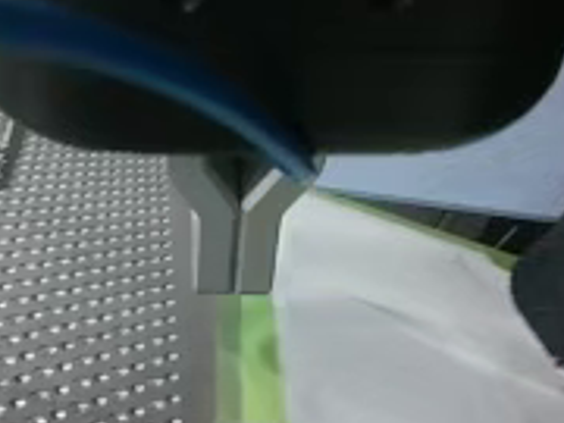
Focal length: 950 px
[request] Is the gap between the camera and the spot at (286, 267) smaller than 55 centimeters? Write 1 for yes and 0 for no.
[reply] 0
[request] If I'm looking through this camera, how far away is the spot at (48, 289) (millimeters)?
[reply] 540 millimeters from the camera.
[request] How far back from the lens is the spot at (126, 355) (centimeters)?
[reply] The camera is 51.5 centimeters from the spot at (126, 355).
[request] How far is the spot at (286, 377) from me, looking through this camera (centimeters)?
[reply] The camera is 56.7 centimeters from the spot at (286, 377).
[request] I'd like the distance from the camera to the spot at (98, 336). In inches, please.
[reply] The camera is 20.4 inches from the spot at (98, 336).
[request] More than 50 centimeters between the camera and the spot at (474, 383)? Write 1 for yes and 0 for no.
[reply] 1
